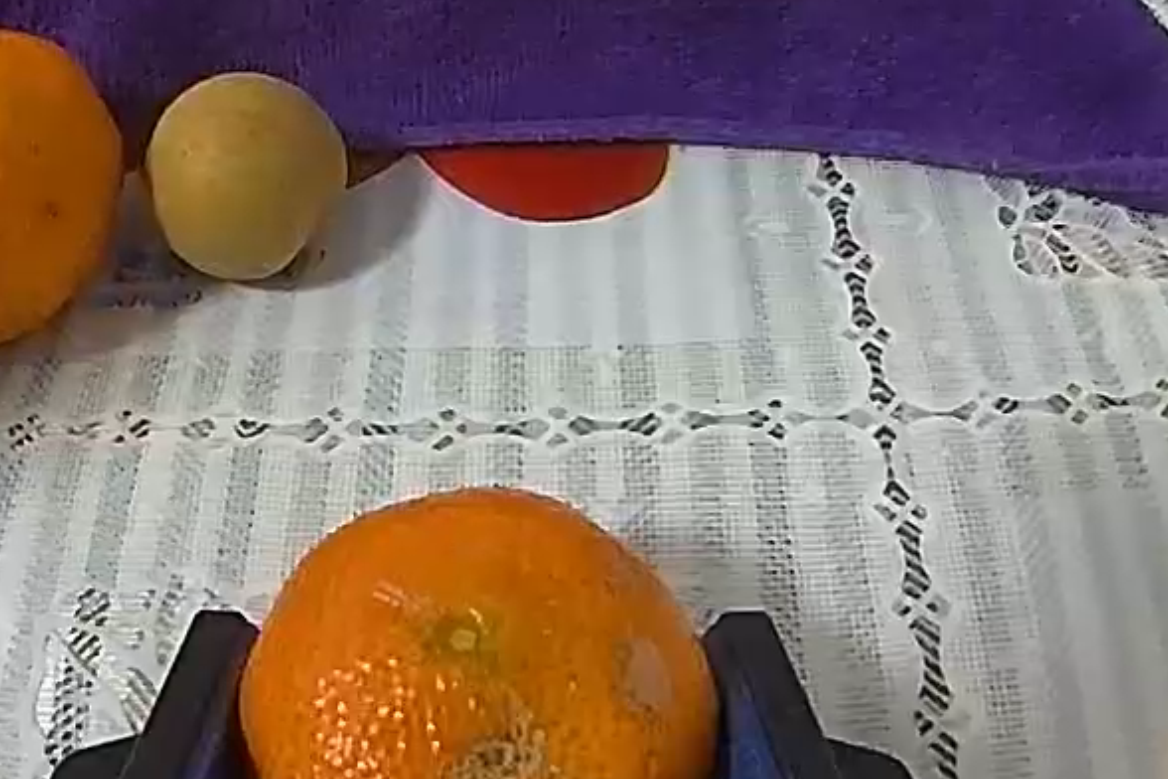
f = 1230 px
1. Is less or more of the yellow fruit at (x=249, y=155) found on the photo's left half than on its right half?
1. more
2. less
1.
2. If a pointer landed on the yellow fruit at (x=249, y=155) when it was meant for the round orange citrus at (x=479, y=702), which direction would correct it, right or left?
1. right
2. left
1.
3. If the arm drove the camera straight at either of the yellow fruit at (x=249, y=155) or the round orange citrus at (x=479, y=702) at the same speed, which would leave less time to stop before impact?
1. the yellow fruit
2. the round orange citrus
2.
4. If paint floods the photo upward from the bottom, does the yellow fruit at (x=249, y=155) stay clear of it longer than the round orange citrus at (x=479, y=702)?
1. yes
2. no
1.
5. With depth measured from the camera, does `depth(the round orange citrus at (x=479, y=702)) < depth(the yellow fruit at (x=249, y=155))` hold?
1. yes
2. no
1.
